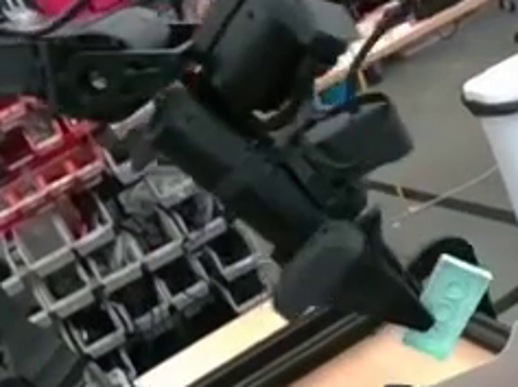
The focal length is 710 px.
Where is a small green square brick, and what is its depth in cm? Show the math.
Pixel: (457, 285)
Edges: (425, 350), (469, 262)
Span in the image = √((469 - 425)² + (350 - 262)²) = 98 px
Physical span ≈ 6.2 cm
Depth = focal length · physical span / span in the image = 710 · 6.2 / 98 = 44.9 cm
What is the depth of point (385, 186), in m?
3.379
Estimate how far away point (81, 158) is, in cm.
221.5
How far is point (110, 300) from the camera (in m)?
2.334
